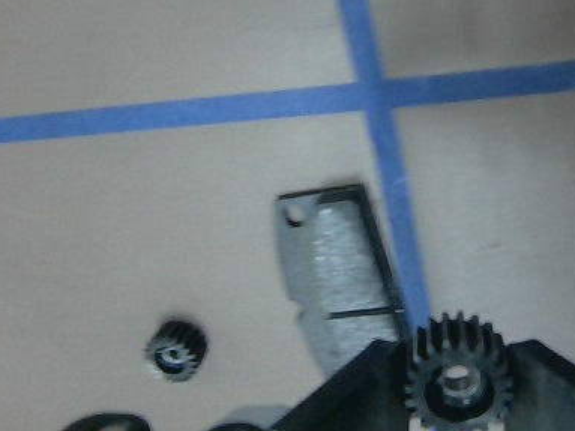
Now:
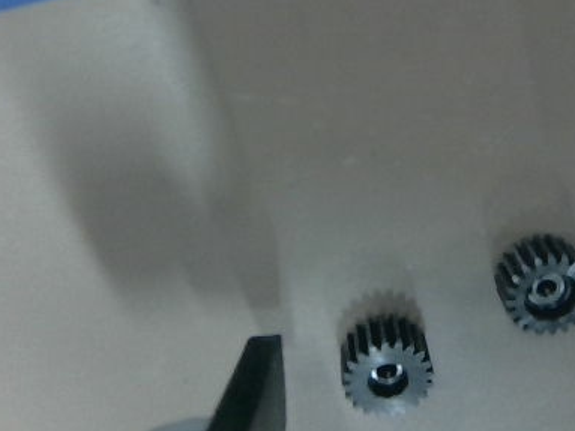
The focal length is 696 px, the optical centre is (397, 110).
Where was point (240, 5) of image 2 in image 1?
[11, 168]
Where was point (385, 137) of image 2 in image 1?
[89, 248]
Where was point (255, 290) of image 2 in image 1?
[30, 313]
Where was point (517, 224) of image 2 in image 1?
[168, 311]
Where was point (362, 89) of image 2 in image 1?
[75, 220]
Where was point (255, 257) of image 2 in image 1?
[29, 296]
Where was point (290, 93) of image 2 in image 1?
[39, 216]
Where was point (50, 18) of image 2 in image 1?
out of view
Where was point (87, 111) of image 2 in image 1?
out of view
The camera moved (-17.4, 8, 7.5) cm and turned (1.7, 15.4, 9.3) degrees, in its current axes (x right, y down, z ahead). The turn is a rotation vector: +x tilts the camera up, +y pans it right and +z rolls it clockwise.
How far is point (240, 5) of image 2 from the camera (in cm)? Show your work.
In image 1: (11, 168)
Lens distortion: small
Without the rotation = (11, 168) rotated by (-1.7, -15.4, -9.3) degrees = (-265, 297)
Shift in x = -265 - 240 = -505 px
Pixels from centre = -265 - 397 = -662 px
Depth = (focal length × move right - pixels from centre × move ahead) / shift = (696 × (-17.4) - (-662) × 7.5) / (-505) = (-12110.4 - (-4965)) / (-505) = -7145.4 / (-505) = 14.1 cm
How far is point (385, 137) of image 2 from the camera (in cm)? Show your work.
In image 1: (89, 248)
Lens distortion: small
Without the rotation = (89, 248) rotated by (-1.7, -15.4, -9.3) degrees = (-139, 370)
Shift in x = -139 - 385 = -524 px
Pixels from centre = -139 - 397 = -536 px
Depth = (focal length × move right - pixels from centre × move ahead) / shift = (696 × (-17.4) - (-536) × 7.5) / (-524) = (-12110.4 - (-4020)) / (-524) = -8090.4 / (-524) = 15.4 cm
